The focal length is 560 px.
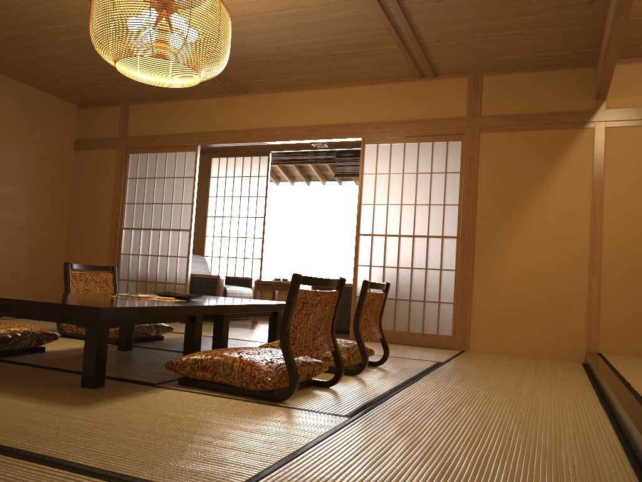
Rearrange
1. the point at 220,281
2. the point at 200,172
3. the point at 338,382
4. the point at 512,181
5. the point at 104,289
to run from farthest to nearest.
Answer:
the point at 200,172 → the point at 220,281 → the point at 512,181 → the point at 104,289 → the point at 338,382

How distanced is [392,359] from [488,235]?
5.28ft

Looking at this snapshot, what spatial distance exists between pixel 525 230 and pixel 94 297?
137 inches

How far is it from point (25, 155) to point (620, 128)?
19.6 feet

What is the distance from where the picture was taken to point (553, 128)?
4726mm

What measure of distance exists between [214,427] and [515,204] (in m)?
3.70

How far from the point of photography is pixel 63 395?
7.24 feet

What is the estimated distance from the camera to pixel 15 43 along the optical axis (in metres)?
5.04

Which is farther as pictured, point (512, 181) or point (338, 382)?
point (512, 181)

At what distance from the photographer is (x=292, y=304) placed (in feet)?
7.67

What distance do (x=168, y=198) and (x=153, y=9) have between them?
7102mm

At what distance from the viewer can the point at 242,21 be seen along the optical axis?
14.2 ft

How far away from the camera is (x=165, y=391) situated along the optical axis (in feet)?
7.91

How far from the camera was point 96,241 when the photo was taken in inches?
259

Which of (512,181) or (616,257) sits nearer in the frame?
(616,257)

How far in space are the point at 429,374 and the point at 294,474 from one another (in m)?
2.04

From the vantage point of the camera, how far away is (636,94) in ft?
14.8

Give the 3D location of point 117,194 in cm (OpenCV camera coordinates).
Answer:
(-237, -67, 649)

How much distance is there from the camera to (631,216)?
4460 mm

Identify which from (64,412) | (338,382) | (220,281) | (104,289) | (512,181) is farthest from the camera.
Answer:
(220,281)

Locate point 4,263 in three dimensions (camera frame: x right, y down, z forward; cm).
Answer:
(-342, 13, 599)

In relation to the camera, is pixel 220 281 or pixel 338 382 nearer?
pixel 338 382

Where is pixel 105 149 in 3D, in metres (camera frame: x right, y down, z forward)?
(-2.56, -1.22, 6.62)
